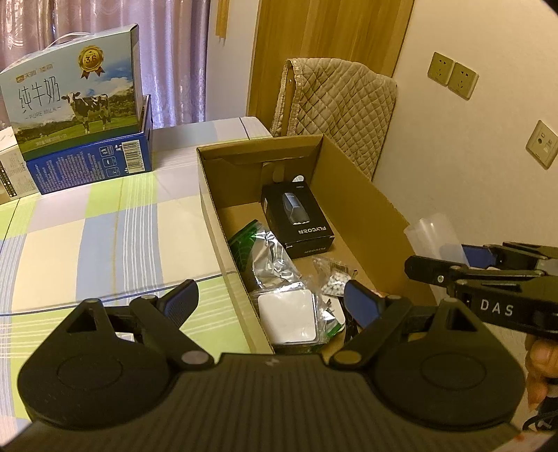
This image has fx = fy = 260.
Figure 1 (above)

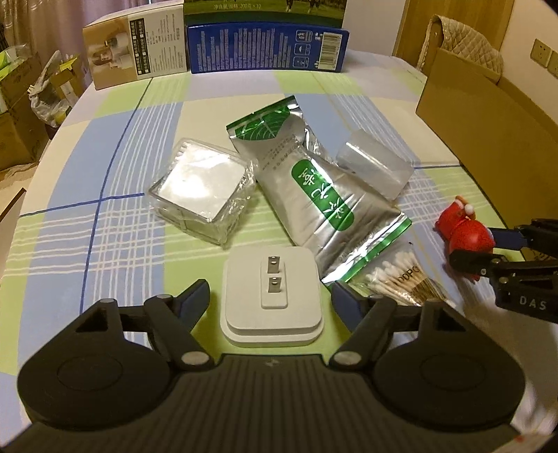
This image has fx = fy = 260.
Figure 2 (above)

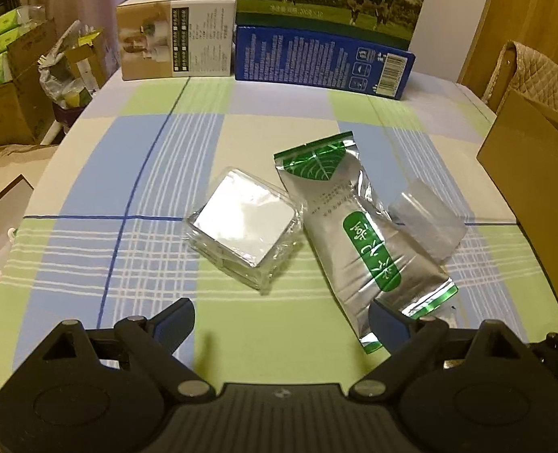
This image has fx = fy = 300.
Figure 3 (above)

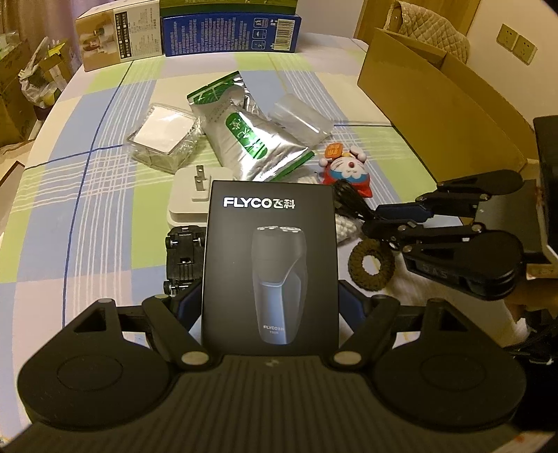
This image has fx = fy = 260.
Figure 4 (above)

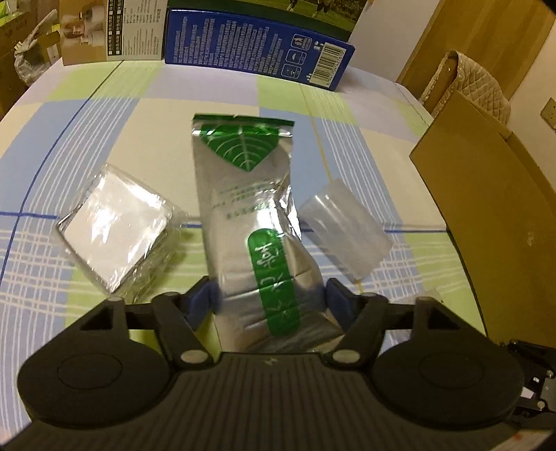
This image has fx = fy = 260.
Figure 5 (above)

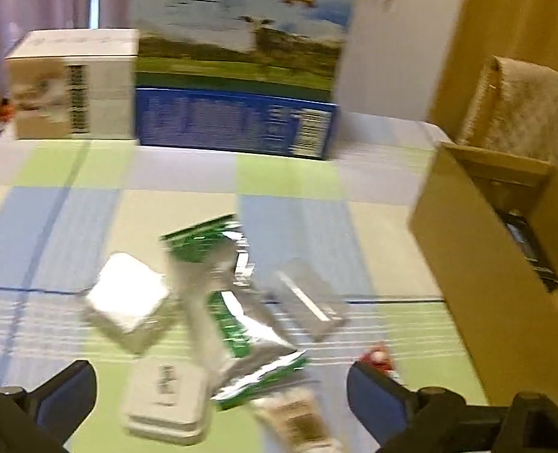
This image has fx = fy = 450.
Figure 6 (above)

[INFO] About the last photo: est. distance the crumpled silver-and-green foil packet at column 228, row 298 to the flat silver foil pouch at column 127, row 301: 8.8 centimetres
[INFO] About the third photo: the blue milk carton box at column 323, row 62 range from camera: 40.5 centimetres
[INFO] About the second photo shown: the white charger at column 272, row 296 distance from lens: 14.3 centimetres
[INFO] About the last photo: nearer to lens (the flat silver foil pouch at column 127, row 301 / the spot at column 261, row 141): The flat silver foil pouch at column 127, row 301
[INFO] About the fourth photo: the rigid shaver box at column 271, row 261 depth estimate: 14.2 centimetres
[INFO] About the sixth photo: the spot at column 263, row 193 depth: 57.6 centimetres
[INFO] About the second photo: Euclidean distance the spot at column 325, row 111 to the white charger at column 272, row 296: 27.8 centimetres
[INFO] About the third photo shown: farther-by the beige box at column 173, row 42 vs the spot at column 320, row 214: 13.3 centimetres
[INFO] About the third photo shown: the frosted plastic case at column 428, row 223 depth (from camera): 25.5 centimetres
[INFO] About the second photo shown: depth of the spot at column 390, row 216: 18.5 centimetres
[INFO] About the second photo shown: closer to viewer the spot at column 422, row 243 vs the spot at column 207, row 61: The spot at column 422, row 243
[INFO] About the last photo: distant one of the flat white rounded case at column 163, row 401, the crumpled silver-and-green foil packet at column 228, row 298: The crumpled silver-and-green foil packet
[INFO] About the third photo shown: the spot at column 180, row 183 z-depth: 27.3 centimetres
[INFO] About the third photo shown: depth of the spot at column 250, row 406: 5.4 centimetres
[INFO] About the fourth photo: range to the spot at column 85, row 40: 31.9 centimetres
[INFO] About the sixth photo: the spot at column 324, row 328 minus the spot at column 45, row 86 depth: -11.2 centimetres
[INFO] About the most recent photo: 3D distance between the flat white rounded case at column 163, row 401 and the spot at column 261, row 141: 42.0 centimetres
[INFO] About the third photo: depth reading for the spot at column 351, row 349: 19.2 centimetres
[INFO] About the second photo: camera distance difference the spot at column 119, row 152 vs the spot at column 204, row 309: 12.0 centimetres
